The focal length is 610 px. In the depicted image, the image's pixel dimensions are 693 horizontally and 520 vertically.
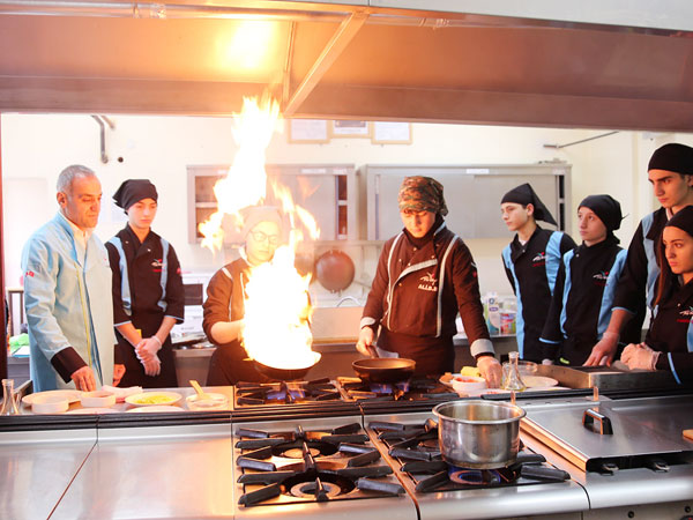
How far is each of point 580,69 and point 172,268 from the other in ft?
8.80

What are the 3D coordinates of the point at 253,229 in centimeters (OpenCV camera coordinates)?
(-52, -17, 344)

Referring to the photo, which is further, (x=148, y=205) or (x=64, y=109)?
(x=148, y=205)

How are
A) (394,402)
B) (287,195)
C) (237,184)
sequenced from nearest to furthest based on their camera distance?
(394,402), (237,184), (287,195)

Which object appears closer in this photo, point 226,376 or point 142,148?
point 226,376

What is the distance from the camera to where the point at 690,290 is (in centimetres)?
236

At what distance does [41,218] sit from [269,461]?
228 inches

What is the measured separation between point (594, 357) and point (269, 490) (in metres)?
2.01

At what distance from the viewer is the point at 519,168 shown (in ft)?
21.6

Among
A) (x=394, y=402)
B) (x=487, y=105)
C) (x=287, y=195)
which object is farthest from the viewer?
(x=287, y=195)

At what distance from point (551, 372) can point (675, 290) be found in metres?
0.59

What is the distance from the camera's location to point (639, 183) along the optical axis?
6297 mm

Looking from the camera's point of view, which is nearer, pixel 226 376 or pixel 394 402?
pixel 394 402

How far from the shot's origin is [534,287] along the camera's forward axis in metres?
4.27

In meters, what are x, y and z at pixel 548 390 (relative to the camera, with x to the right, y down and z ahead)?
(0.73, 0.47, 2.22)

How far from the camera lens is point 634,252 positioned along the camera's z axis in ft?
10.6

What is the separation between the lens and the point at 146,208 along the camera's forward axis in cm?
381

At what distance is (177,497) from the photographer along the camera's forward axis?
143cm

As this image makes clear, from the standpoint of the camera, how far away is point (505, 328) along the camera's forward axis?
15.4ft

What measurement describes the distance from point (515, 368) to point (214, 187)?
4504 mm

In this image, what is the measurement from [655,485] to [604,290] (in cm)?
246

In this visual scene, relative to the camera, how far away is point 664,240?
2521 millimetres

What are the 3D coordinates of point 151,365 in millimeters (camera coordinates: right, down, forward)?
(-1170, 636, 3684)
